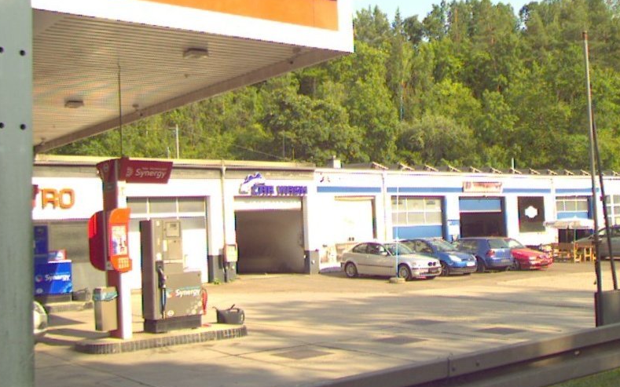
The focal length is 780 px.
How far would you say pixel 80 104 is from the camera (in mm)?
17201

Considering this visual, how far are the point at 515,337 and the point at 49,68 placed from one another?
937 cm

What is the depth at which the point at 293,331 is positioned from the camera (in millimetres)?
14798

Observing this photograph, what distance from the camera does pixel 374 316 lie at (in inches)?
679

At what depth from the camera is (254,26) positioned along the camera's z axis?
11763 mm

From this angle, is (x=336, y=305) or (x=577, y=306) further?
(x=336, y=305)

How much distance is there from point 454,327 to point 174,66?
7046 mm

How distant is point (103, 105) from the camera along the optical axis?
59.9 feet

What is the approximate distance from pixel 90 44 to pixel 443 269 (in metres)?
20.6

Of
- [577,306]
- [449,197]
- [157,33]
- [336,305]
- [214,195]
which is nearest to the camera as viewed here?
[157,33]

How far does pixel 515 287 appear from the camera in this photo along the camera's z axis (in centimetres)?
2463

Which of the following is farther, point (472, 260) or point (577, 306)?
point (472, 260)

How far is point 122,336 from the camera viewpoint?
13.4 meters

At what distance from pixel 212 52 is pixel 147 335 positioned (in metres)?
4.84

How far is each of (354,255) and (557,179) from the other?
17411 millimetres

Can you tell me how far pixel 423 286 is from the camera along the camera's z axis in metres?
25.5

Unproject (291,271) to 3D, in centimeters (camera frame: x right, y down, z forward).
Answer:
(-74, 311, 3206)

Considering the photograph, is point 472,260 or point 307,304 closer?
point 307,304

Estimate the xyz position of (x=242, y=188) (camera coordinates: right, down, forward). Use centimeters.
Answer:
(-254, -21, 2958)

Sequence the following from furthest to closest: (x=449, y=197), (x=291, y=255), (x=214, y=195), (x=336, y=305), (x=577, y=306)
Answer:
1. (x=449, y=197)
2. (x=291, y=255)
3. (x=214, y=195)
4. (x=336, y=305)
5. (x=577, y=306)

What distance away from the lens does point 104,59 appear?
13.6m

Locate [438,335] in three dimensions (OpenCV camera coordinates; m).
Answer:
(2.30, 2.42, 13.83)

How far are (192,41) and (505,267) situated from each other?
23001mm
